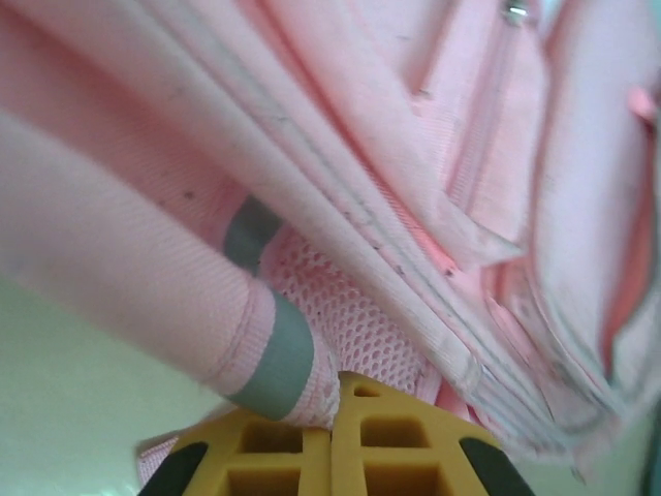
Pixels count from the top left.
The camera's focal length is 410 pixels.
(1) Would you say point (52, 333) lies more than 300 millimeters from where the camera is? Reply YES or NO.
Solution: NO
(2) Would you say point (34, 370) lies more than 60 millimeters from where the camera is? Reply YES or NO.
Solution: YES
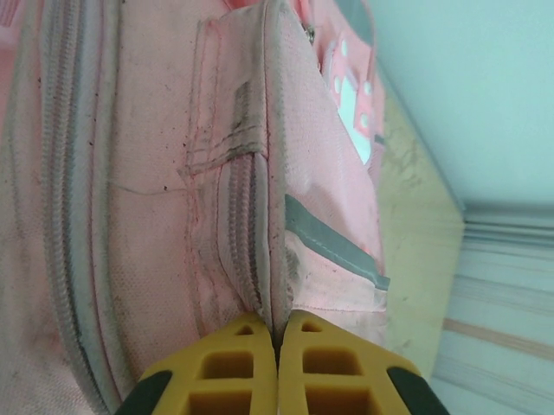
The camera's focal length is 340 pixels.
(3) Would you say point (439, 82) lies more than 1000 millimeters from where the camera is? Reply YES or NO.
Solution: NO
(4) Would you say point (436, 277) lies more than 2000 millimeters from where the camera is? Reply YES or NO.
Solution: NO
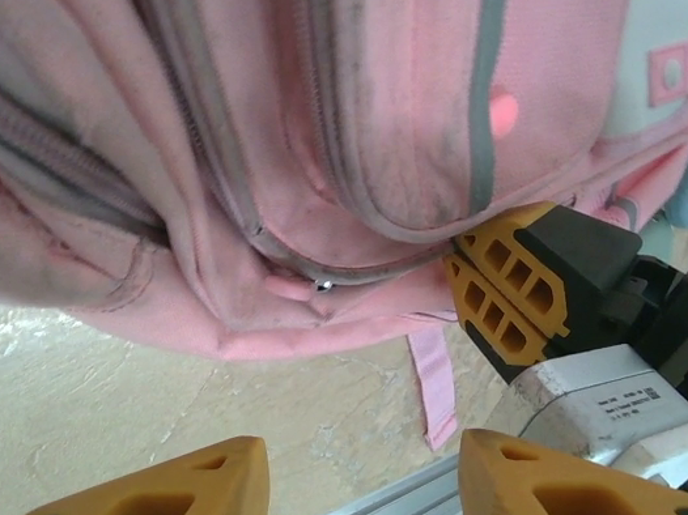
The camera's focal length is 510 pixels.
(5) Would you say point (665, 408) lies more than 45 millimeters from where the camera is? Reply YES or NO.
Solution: YES
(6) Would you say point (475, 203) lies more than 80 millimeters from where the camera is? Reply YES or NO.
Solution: YES
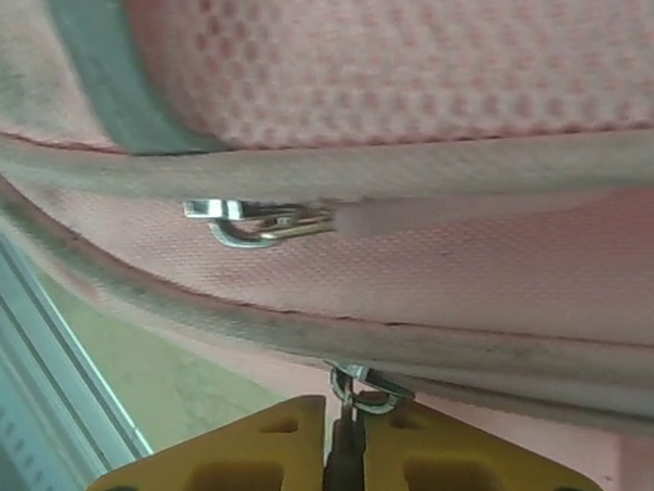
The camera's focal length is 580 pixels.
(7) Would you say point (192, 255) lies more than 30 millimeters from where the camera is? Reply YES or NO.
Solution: YES
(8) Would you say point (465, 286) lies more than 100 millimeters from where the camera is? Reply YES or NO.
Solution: NO
